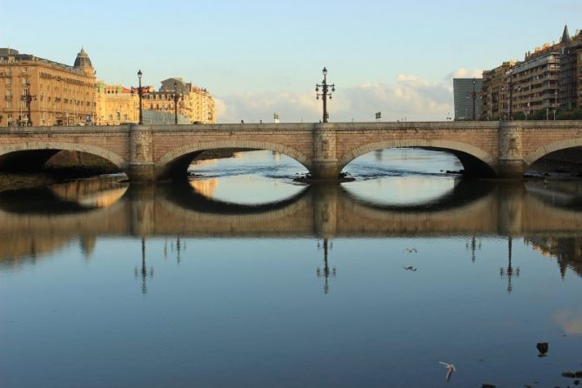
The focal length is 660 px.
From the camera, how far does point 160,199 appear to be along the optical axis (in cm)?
5566

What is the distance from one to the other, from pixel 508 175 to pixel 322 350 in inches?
2027

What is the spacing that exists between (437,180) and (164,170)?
30637mm

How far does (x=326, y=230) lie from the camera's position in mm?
39344

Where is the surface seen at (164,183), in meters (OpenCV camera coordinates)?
(-13.38, -1.06, 70.12)

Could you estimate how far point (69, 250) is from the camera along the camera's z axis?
33.9m

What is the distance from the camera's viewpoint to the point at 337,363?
17906 mm

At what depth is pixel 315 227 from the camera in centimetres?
4066

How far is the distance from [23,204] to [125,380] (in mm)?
40587

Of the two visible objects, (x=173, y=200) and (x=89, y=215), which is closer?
(x=89, y=215)

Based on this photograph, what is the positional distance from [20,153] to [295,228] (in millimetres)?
42919

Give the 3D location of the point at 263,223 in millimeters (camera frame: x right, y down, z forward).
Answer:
(-1822, 1908, 43281)

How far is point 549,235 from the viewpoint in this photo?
3706 centimetres

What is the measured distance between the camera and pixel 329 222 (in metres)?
42.6

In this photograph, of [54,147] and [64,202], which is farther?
[54,147]

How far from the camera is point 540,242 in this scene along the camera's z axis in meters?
35.0

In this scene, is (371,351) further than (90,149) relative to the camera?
No

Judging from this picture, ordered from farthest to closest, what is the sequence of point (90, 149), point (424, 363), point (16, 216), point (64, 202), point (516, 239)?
point (90, 149), point (64, 202), point (16, 216), point (516, 239), point (424, 363)

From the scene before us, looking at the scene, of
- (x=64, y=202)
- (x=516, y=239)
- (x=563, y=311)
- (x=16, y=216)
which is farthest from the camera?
(x=64, y=202)

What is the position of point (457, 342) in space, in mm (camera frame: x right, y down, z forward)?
(4862, 4340, 19344)

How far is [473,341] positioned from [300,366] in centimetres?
540

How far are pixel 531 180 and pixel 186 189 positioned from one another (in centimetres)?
3506

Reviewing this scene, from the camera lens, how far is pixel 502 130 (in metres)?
64.9
